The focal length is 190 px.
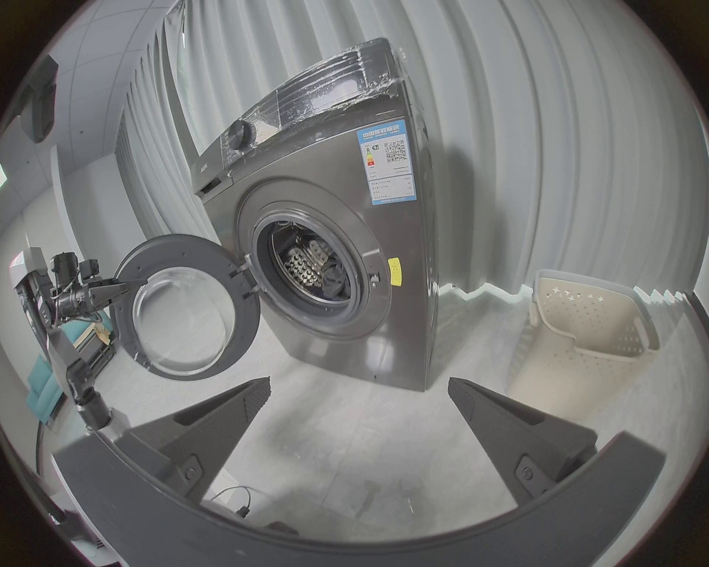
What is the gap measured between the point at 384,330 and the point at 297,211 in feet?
1.06

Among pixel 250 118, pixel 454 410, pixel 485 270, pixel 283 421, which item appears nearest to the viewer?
pixel 250 118

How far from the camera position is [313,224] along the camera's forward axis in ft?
1.14

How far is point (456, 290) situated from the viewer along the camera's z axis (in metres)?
0.96

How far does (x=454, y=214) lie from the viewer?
0.74 metres

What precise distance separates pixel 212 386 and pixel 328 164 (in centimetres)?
109.4

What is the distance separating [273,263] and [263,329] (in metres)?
0.69

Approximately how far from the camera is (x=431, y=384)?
590 mm

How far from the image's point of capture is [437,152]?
2.036 ft

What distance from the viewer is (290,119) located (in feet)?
0.76

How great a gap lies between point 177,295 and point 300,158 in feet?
1.54

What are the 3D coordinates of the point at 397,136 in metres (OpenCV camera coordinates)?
(0.056, -0.191, 0.209)

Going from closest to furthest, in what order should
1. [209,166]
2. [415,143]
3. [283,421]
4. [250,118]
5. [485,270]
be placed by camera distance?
[415,143] → [250,118] → [209,166] → [283,421] → [485,270]

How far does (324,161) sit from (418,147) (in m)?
0.14

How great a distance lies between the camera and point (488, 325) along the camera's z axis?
2.350 ft

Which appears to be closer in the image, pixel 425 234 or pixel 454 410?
pixel 425 234

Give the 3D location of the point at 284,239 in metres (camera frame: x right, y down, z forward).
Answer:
(-0.261, -0.162, 0.676)

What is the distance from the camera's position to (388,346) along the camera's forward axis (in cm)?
47.5

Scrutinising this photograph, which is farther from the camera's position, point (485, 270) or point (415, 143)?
point (485, 270)

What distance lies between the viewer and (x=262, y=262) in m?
0.51

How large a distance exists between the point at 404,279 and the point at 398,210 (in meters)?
0.12

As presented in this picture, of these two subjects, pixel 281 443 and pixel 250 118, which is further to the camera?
pixel 281 443

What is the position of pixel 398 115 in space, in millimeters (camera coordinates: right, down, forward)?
(56, -213, 192)
